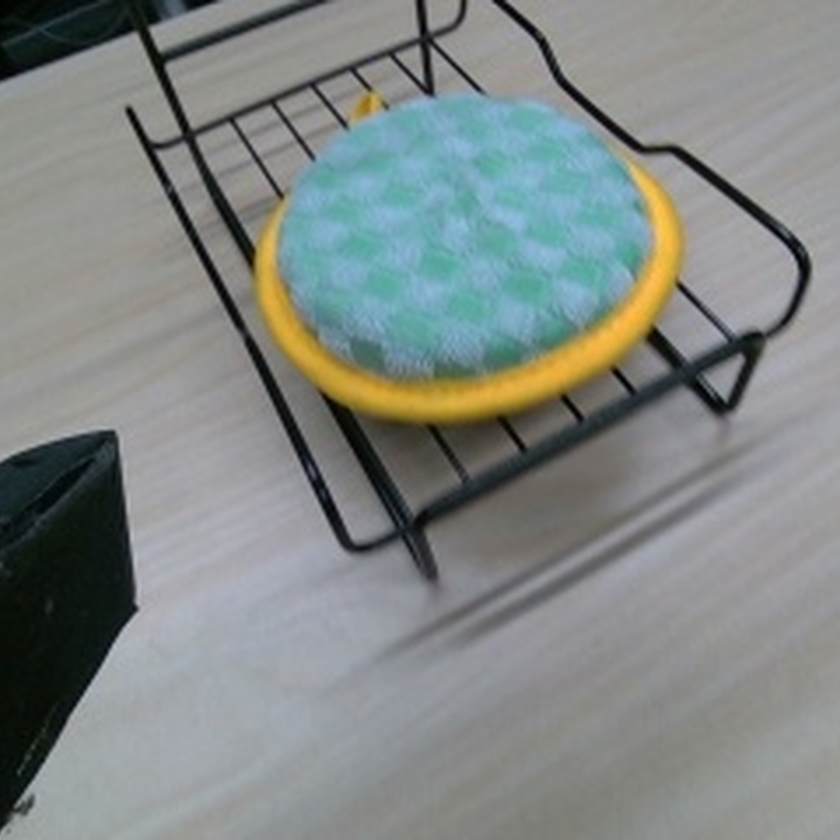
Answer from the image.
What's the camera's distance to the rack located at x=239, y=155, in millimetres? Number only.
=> 335
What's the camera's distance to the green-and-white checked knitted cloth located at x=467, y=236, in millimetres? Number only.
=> 204
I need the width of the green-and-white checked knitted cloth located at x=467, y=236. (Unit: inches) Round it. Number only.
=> 4
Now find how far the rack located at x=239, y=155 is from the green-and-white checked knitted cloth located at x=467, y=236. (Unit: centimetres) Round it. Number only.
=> 17
